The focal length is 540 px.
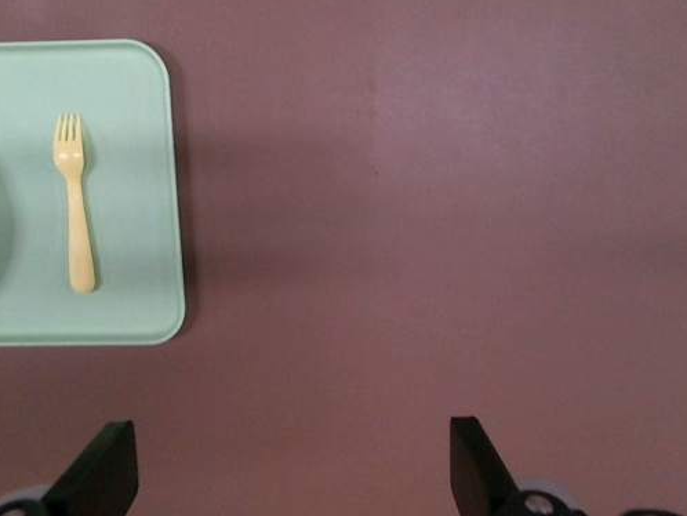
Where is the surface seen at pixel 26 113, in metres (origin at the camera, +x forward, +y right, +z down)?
(0.442, -0.272, -0.123)

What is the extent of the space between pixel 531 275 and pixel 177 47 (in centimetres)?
36.4

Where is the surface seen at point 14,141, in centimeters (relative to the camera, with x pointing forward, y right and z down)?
(44.7, -28.5, -10.1)

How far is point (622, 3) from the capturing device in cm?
42.6

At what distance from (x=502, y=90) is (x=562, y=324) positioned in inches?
8.55

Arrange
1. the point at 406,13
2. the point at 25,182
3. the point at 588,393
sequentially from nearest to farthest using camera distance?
the point at 406,13 → the point at 25,182 → the point at 588,393

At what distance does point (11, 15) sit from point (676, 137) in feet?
1.865

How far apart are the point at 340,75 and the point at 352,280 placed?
0.178 m

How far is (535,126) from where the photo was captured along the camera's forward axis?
17.68 inches

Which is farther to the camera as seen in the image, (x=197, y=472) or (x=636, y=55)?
(x=197, y=472)

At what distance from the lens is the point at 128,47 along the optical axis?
42.8 centimetres

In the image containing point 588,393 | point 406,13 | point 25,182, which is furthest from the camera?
point 588,393

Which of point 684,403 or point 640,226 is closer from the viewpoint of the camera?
point 640,226

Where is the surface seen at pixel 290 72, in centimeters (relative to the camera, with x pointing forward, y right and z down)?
(43.7, -4.4, -15.5)

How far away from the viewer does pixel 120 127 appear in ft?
1.461

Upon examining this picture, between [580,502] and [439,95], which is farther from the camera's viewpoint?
[580,502]

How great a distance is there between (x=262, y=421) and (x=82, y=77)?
1.143 ft

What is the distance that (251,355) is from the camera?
498 millimetres

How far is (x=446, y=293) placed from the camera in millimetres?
485

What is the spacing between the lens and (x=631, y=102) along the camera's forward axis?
445 millimetres

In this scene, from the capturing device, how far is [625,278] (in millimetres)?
482

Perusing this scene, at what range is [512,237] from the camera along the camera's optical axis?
47.3 centimetres

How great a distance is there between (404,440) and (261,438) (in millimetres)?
137
